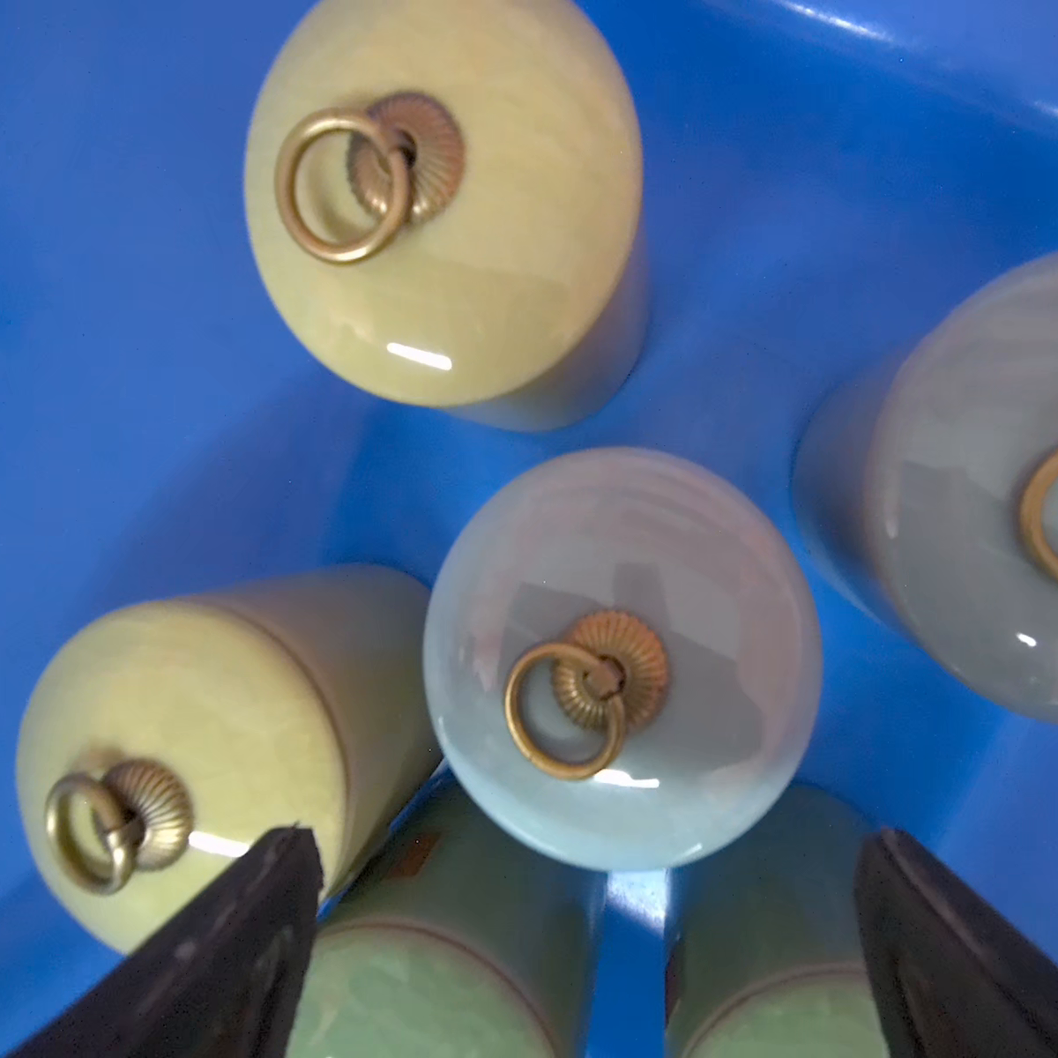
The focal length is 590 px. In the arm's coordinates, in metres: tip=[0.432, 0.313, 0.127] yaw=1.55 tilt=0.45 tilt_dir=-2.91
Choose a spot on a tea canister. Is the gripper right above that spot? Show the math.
Tea canister: at (442, 152)
Spot straight below the gripper: (616, 806)
Offset right in the picture ≈ -0.034 m
Offset up in the picture ≈ 0.115 m
Picture right, in the arm's axes = (cos(yaw), sin(yaw)) = (cos(1.55), sin(1.55)) = (0.021, 1.000)
Picture up, in the arm's axes = (-sin(yaw), cos(yaw)) = (-1.000, 0.021)
Move = offset right × picture right + offset up × picture up = -0.034 × (0.021, 1.000) + 0.115 × (-1.000, 0.021) = (-0.116, -0.032) m
New position = tip + move = (0.432, 0.313) + (-0.116, -0.032) = (0.316, 0.281) m
Distance to move = √((-0.116)² + (-0.032)²) = 0.120 m
Lined up (within 0.02 m)? 0.120 ≥ 0.02, so no
